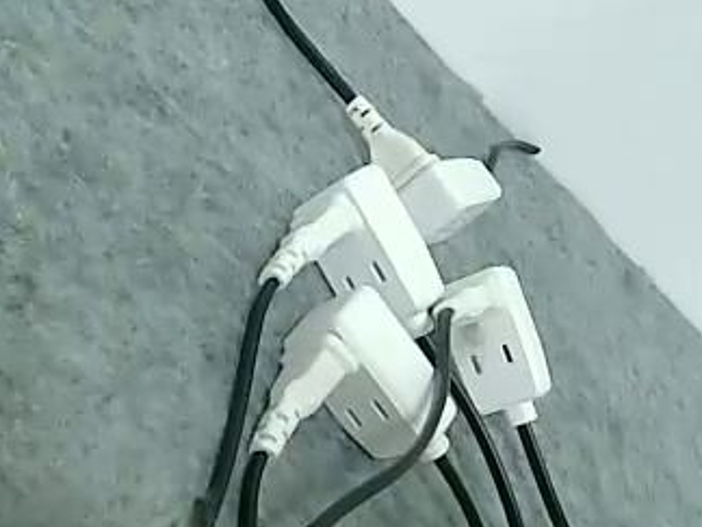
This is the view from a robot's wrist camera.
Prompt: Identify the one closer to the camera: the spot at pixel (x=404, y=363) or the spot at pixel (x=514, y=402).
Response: spot at pixel (x=404, y=363)

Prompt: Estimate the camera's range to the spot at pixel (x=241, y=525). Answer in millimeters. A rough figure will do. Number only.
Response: 242

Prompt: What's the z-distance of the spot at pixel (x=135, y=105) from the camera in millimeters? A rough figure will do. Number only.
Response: 291

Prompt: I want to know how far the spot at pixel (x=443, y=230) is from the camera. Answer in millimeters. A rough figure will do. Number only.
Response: 374

